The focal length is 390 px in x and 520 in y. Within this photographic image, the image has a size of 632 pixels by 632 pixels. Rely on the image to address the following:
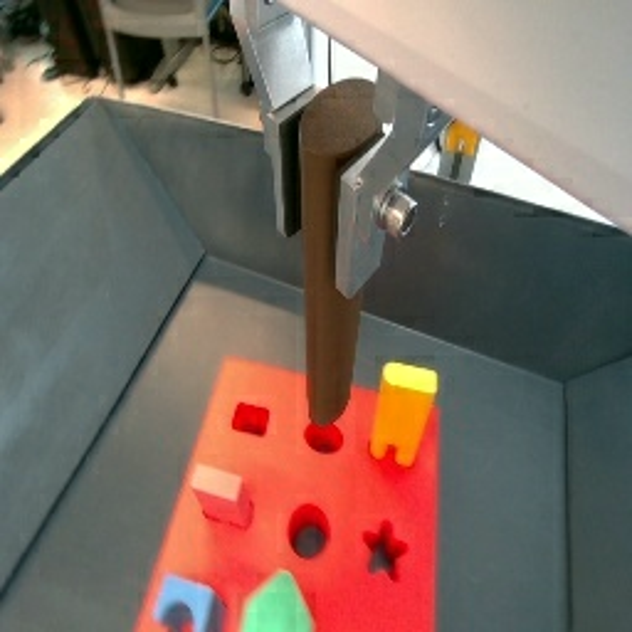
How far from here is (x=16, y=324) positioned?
40.7 centimetres

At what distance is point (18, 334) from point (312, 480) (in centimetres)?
33.2

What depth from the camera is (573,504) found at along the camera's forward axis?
14.94 inches

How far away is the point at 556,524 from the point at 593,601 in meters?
0.057

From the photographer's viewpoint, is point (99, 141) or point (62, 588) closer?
point (62, 588)

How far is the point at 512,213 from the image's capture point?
395mm

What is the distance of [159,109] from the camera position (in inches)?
19.27

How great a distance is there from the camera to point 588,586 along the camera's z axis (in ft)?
1.109

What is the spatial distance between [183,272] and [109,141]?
0.160 metres

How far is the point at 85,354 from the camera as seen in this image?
442mm

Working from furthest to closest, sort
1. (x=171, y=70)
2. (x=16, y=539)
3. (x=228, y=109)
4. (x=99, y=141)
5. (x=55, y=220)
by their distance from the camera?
(x=171, y=70)
(x=228, y=109)
(x=99, y=141)
(x=55, y=220)
(x=16, y=539)

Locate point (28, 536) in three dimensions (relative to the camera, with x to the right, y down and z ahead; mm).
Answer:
(-279, 165, 380)

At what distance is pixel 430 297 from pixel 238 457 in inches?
10.51

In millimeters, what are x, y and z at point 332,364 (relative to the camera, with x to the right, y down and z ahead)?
(12, 19, 200)

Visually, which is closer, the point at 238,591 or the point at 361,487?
the point at 238,591

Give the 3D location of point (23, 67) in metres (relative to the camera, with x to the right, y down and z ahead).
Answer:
(-1.830, -1.195, 2.450)

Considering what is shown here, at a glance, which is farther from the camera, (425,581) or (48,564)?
(48,564)

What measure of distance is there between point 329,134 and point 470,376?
15.60 inches

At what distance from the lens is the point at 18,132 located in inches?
82.57

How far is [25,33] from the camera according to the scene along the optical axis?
8.864 feet

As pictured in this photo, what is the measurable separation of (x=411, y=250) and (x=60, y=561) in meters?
0.444

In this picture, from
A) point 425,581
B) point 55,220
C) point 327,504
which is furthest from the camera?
point 55,220

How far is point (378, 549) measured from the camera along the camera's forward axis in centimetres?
35.3
